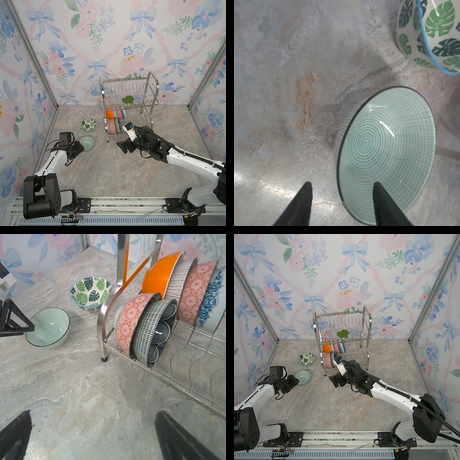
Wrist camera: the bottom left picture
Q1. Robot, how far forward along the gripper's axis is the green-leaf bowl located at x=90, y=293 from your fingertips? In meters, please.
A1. About 0.391 meters

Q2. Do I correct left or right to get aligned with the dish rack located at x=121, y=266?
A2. Right

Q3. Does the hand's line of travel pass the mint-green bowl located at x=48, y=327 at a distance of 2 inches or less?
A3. No

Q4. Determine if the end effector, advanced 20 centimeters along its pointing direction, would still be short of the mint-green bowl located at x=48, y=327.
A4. Yes

